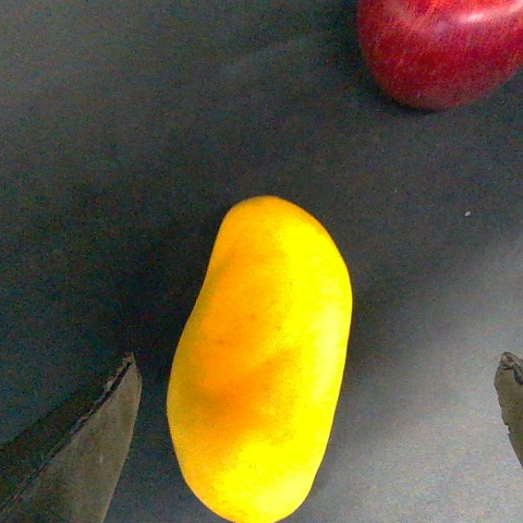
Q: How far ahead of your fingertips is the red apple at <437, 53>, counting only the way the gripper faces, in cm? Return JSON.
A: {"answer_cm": 10.5}
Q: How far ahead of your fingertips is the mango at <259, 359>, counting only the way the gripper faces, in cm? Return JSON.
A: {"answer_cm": 2.6}
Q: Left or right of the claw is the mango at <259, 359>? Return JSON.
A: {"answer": "left"}
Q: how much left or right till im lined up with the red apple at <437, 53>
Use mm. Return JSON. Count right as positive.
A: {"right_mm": 53}
